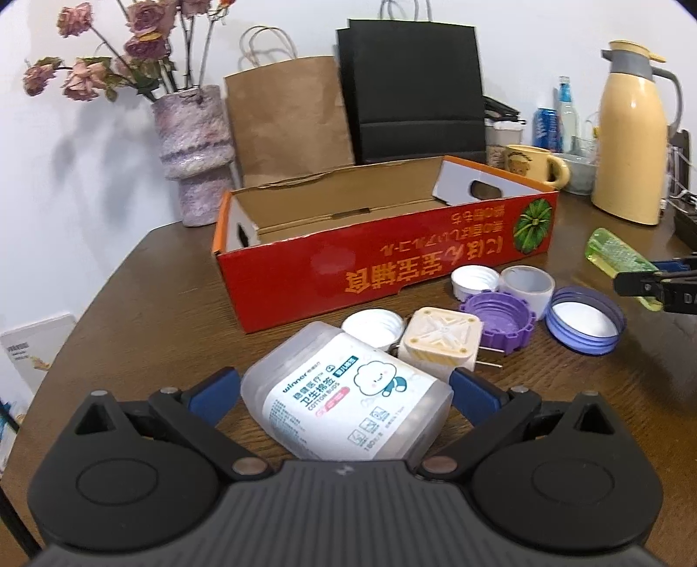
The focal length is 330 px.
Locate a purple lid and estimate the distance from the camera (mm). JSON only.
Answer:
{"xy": [499, 321], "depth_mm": 211}

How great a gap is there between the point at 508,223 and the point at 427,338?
170mm

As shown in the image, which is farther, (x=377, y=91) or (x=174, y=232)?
(x=174, y=232)

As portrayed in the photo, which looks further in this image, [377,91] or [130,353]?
[377,91]

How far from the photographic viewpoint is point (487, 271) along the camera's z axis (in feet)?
0.853

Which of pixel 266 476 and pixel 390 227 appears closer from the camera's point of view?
pixel 266 476

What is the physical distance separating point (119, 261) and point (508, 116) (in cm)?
91.6

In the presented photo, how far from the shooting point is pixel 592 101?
2.131ft

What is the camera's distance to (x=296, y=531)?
0.041 meters

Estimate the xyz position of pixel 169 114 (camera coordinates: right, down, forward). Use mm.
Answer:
(-283, -283, 411)

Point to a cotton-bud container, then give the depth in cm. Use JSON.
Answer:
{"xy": [348, 395], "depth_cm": 13.2}

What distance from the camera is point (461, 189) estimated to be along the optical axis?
1.412 ft

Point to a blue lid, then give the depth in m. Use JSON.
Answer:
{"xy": [583, 319], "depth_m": 0.208}

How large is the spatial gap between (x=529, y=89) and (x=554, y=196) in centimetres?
59.5

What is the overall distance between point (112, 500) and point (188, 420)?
0.036 m

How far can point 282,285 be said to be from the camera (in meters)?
0.236

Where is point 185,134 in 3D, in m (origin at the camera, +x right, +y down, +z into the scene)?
(-0.257, -0.252, 0.432)

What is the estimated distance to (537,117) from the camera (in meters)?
0.644

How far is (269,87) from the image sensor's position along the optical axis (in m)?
0.488

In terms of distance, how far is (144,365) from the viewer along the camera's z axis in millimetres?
226

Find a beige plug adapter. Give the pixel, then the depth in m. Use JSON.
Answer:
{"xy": [440, 343], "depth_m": 0.170}
